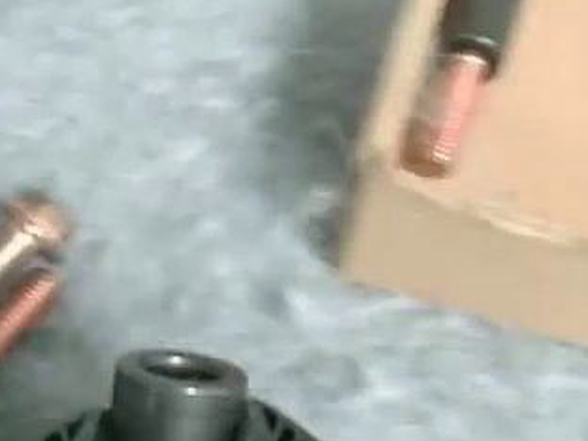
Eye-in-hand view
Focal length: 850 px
Question: Taking depth into account, what's the distance between point x=6, y=49 and the upright black sleeve @ x=172, y=391?
Answer: 15.3 cm or so.

Question: Which has the larger distance to the camera, the upright black sleeve @ x=172, y=391 or point x=140, y=119?
Answer: That would be point x=140, y=119.

Question: Distance of point x=155, y=159 from the lens?
Answer: 21.0 cm.

